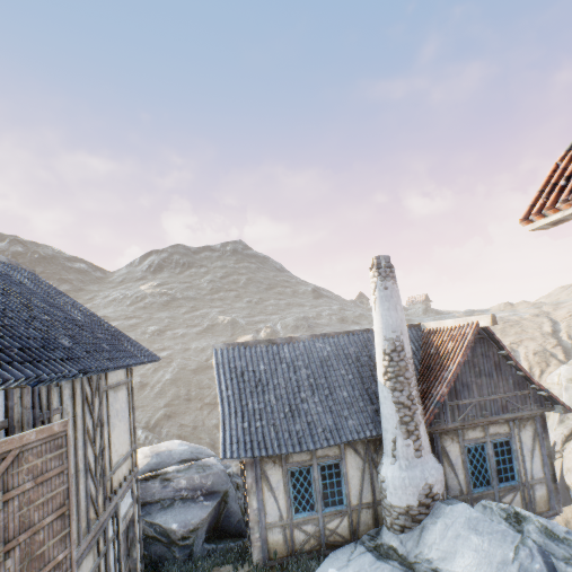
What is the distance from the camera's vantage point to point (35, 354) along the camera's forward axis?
13.6 ft

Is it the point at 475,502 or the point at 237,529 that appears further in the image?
the point at 237,529

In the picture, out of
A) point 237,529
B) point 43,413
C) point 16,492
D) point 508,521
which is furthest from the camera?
point 237,529

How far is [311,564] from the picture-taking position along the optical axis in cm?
904

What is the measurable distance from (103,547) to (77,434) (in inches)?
101

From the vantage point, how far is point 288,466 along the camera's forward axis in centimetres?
985

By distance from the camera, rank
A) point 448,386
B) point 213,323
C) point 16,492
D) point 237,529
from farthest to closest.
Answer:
1. point 213,323
2. point 237,529
3. point 448,386
4. point 16,492

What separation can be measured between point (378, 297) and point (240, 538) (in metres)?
8.58

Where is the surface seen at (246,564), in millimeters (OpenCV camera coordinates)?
(-1086, 7728, 9631)

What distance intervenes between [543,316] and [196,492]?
63206mm

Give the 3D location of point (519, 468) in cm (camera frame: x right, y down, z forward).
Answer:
(690, 544, 1037)

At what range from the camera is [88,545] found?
19.2 ft

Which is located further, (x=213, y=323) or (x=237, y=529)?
(x=213, y=323)

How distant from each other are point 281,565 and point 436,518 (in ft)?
14.2

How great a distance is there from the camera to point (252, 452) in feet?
30.7

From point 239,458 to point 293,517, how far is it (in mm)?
2355

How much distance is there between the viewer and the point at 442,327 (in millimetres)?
12104

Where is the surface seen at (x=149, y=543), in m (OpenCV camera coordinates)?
(-3.93, 7.44, 10.10)

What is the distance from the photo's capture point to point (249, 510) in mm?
9540

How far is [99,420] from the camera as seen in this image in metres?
7.09

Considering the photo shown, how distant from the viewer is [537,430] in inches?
421

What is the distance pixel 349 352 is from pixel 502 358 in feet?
15.2

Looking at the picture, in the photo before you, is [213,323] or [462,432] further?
[213,323]
